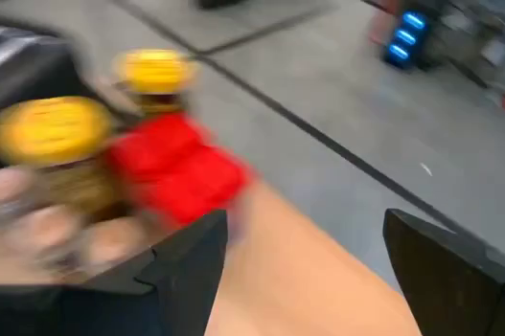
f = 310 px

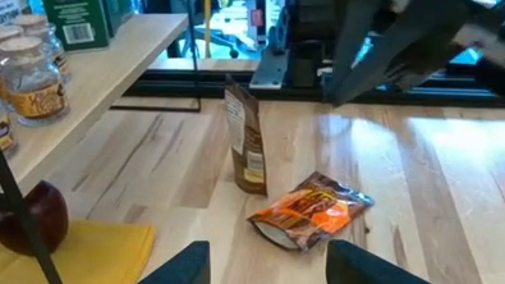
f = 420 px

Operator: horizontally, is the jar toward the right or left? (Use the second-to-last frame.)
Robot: left
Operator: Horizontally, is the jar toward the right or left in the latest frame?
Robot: left
